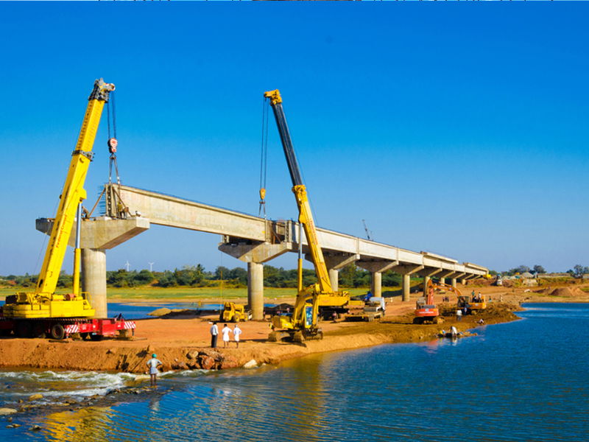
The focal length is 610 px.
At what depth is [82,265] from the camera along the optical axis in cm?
4000

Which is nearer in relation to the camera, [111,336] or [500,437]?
[500,437]

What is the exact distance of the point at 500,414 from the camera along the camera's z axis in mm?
20875

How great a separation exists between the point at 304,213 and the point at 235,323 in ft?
44.8

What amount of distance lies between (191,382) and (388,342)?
19.3 m

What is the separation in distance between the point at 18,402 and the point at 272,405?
9.32 metres

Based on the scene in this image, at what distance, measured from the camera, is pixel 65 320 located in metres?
35.0

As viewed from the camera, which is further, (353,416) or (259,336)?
(259,336)

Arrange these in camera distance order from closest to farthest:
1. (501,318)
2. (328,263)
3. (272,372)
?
(272,372), (501,318), (328,263)

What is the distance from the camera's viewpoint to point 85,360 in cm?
3033

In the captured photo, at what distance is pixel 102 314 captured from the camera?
39.7m

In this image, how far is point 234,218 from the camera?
176 ft

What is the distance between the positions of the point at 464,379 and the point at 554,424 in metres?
7.60

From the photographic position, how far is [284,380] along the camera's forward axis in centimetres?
2636

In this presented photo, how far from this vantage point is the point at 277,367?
98.4ft

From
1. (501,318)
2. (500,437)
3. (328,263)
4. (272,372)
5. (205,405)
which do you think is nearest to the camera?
(500,437)

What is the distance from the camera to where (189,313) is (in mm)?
66812

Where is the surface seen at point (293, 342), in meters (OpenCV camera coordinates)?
(-0.06, 7.09, 35.41)

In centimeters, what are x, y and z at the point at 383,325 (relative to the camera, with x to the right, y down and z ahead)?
(754, 878, 5128)

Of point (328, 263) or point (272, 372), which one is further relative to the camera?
point (328, 263)

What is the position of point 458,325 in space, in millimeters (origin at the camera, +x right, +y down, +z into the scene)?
(13982, 8955, 51938)

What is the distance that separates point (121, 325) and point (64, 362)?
16.7 feet

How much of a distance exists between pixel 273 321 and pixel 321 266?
2442 cm
